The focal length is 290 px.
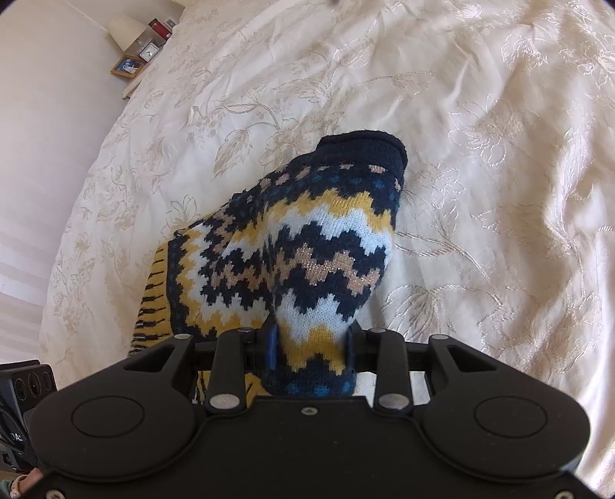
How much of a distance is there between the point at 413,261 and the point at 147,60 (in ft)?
5.91

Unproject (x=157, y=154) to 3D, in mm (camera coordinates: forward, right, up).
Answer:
(385, -240, 153)

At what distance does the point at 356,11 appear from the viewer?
282mm

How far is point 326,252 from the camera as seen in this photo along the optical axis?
108mm

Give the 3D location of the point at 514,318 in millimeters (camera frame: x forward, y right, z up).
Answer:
(128, 114, -37)

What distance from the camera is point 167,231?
0.30 m

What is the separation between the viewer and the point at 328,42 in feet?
0.90

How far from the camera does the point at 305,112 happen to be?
0.855 ft

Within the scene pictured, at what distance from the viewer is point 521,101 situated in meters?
0.16

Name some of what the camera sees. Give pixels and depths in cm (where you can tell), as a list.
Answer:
- sweater (308,238): 10.9 cm
- navy collar (365,148)
- bedside table (133,84): 121.0 cm
- embroidered bedspread (481,173): 16.7 cm

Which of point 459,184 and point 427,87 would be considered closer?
point 459,184

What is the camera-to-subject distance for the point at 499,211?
6.12 inches

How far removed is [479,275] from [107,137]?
88.2 centimetres

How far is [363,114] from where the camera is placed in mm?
226

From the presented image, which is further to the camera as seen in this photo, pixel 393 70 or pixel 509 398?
pixel 393 70

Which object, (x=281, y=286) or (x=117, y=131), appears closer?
(x=281, y=286)

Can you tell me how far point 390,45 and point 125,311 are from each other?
1.422ft

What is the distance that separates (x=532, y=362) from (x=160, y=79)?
86.9 centimetres
